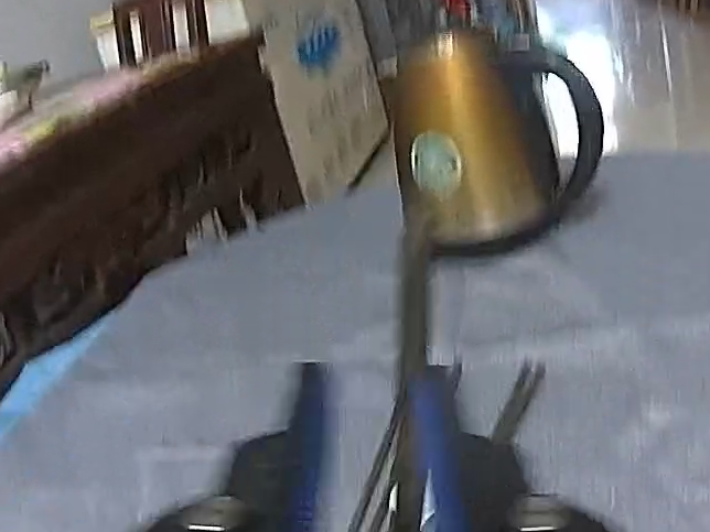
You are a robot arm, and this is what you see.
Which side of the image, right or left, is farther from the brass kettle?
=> left
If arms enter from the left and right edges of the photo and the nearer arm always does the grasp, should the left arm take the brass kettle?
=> no
